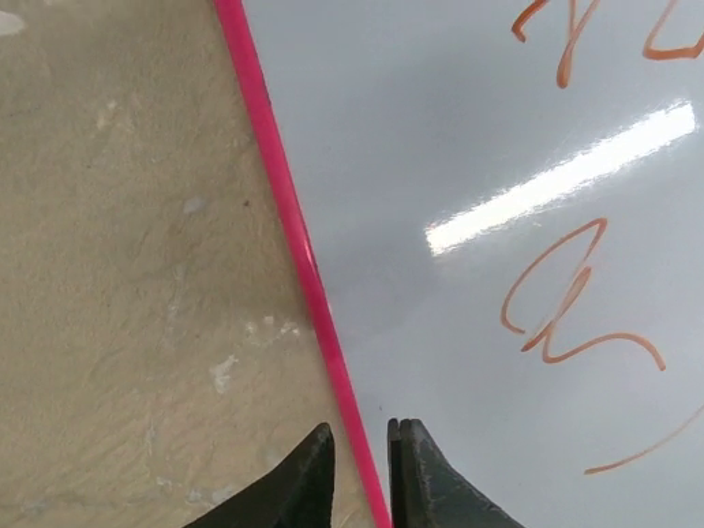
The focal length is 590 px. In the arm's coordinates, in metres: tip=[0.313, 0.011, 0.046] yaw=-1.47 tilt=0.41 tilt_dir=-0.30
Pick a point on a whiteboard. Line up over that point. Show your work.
Whiteboard: at (628, 210)
Going straight down, the gripper lands at: (356, 363)
Gap right in the picture: about 0.081 m
Gap up in the picture: about 0.044 m
Picture right, in the arm's axes = (cos(yaw), sin(yaw)) = (cos(-1.47), sin(-1.47)) = (0.101, -0.995)
Picture up, in the arm's axes = (-sin(yaw), cos(yaw)) = (0.995, 0.101)
Move = gap right * picture right + gap up * picture up = 0.081 * (0.101, -0.995) + 0.044 * (0.995, 0.101) = (0.052, -0.076) m
Goal = tip + move = (0.313, 0.011) + (0.052, -0.076) = (0.365, -0.065) m
Distance to move = sqrt(0.052^2 + (-0.076)^2) = 0.092 m
Lined up before the move (within 0.02 m)? 0.092 >= 0.02, so no
